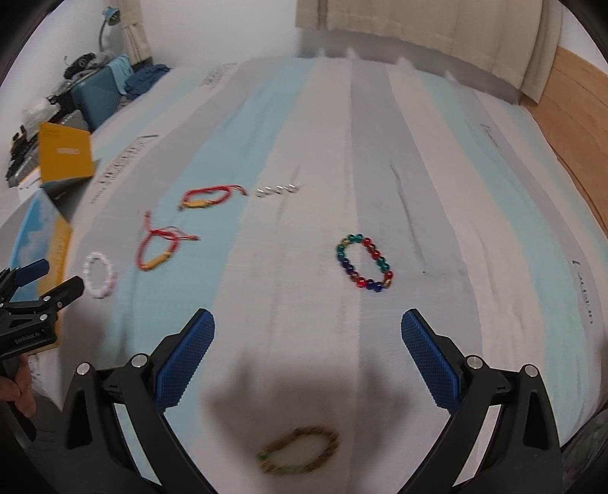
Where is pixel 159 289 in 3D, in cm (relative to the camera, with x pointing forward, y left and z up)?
(22.5, 17.3, -4.9)

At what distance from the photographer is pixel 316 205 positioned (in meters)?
0.302

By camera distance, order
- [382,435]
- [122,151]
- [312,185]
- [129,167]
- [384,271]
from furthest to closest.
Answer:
[122,151]
[129,167]
[312,185]
[384,271]
[382,435]

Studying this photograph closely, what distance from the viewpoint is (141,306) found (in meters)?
0.212

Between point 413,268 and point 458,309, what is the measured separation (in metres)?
0.074

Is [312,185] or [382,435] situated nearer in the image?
[382,435]

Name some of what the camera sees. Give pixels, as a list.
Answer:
- wooden wall [577,114]
- multicoloured bead bracelet [364,262]
- brown bead bracelet [300,450]

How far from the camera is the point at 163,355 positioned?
0.215 ft

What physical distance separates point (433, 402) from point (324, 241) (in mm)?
214

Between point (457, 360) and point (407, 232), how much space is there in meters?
0.235

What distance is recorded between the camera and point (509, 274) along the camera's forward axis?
24.4cm

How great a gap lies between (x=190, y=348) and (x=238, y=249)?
0.186 meters

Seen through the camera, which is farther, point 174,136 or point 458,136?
point 458,136

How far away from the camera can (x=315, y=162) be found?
0.364 m

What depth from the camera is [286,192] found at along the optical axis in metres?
0.316

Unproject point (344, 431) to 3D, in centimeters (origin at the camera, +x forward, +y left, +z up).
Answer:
(15.7, -2.9, -16.2)

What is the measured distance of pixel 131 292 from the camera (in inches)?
8.64

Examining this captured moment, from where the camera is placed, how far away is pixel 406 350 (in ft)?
0.654
